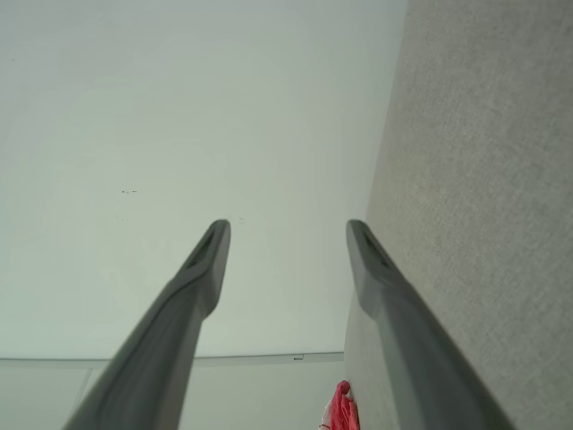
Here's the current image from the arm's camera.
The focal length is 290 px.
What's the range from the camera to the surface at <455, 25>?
8.1 in or so.
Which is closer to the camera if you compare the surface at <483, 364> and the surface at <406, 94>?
The surface at <483, 364> is closest.
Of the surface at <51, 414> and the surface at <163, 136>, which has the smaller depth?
The surface at <163, 136> is in front.
